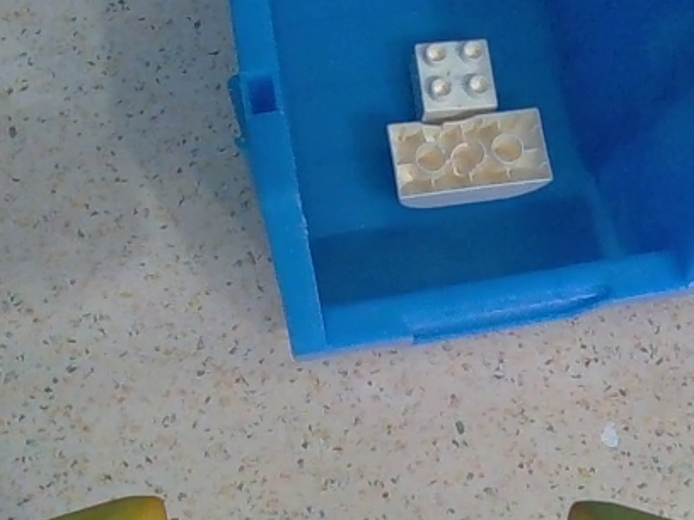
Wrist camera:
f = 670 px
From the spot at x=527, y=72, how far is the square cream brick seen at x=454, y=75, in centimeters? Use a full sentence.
The distance from the spot at x=527, y=72 to the square cream brick seen at x=454, y=75 is 4.5 centimetres.

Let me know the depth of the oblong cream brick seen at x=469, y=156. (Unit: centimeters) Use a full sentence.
The camera depth at the oblong cream brick seen at x=469, y=156 is 27.5 centimetres.

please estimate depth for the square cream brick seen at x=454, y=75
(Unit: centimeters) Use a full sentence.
Judging by eye, the square cream brick seen at x=454, y=75 is 28.5 centimetres from the camera.

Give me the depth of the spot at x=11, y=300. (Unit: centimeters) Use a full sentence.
The camera is separated from the spot at x=11, y=300 by 27.9 centimetres.

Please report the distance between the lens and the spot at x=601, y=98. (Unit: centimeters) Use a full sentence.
The camera is separated from the spot at x=601, y=98 by 28.1 centimetres.

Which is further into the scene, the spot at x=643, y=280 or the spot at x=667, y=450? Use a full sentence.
Of the spot at x=643, y=280 and the spot at x=667, y=450, the one farther from the camera is the spot at x=667, y=450.

